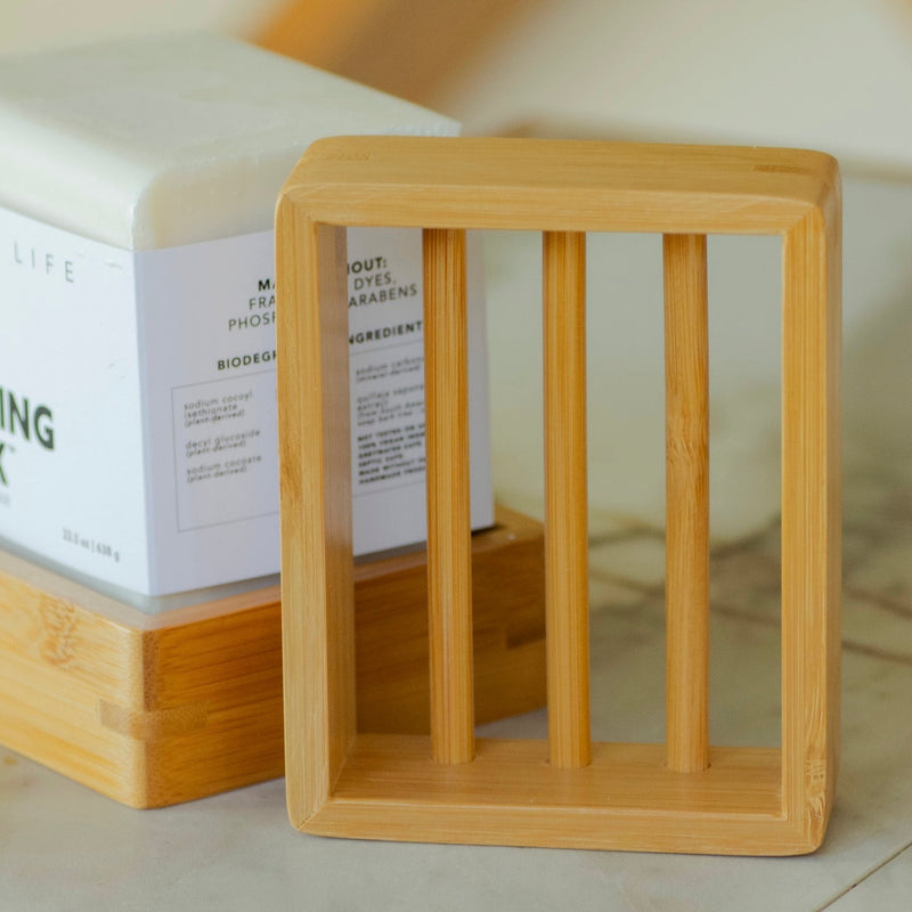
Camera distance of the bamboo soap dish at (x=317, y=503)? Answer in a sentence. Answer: I'd estimate 452 millimeters.
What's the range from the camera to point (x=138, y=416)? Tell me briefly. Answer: About 467 millimeters.
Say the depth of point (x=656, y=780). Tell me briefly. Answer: 468 millimeters.
